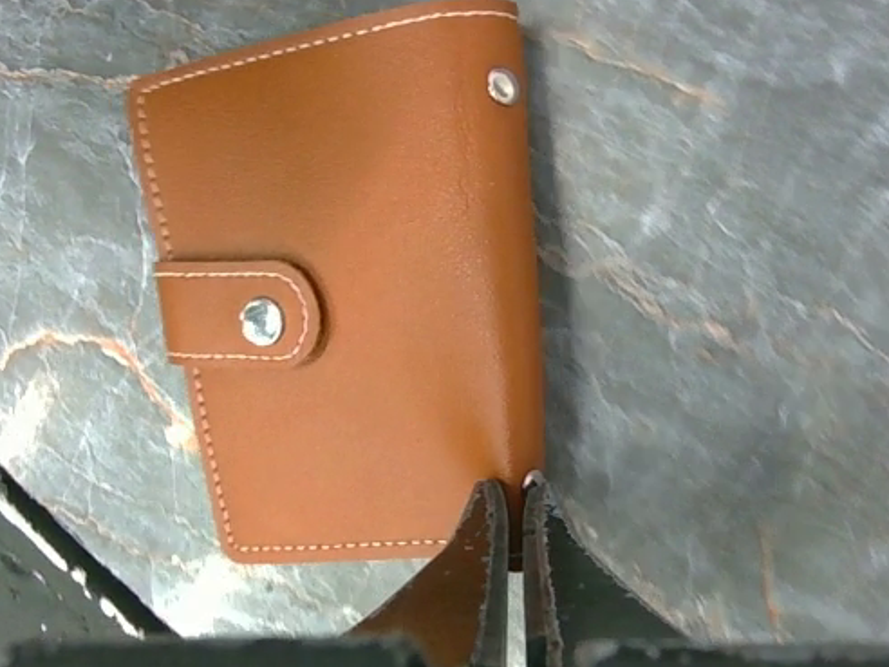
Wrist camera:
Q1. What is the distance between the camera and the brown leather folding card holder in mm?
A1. Approximately 148 millimetres.

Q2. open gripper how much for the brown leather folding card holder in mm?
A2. Approximately 79 millimetres.

